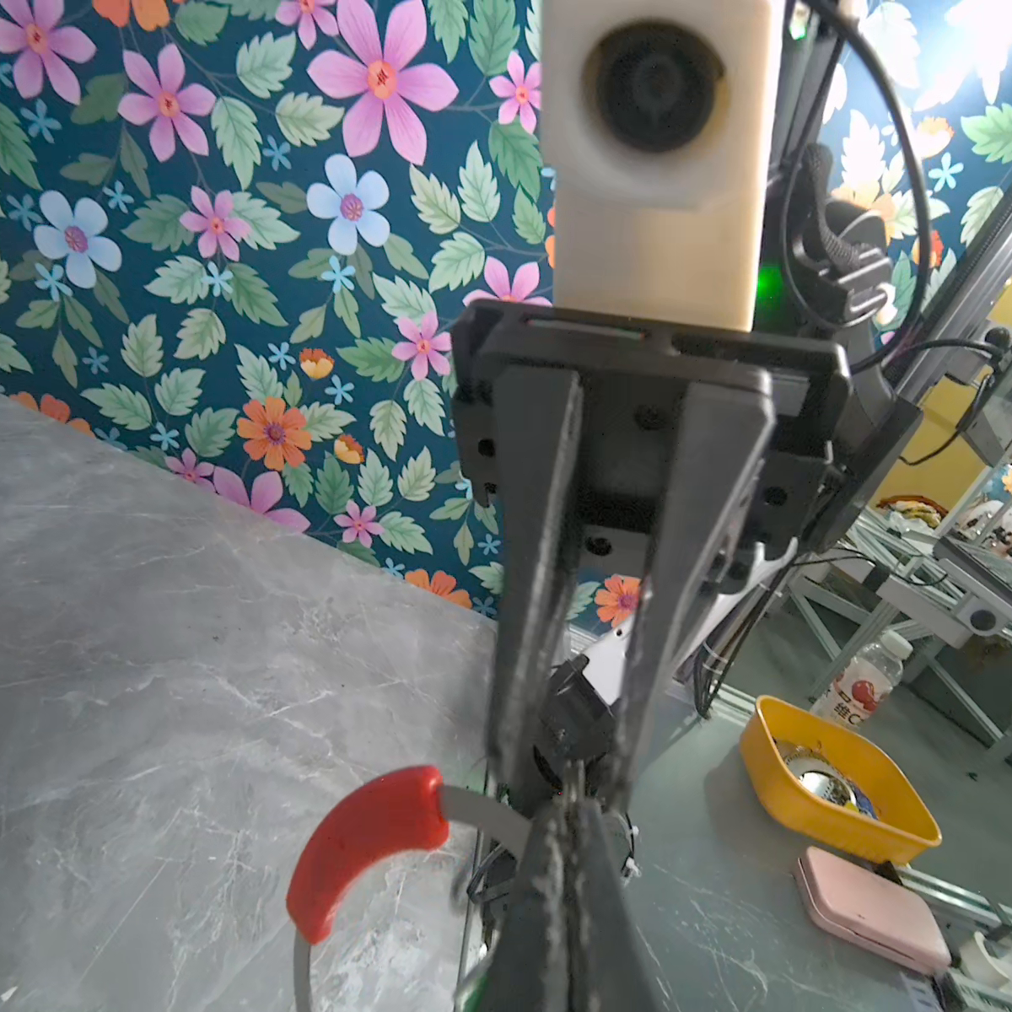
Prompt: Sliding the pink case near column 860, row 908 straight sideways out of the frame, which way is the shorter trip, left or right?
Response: right

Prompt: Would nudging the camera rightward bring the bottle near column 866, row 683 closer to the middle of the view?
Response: yes

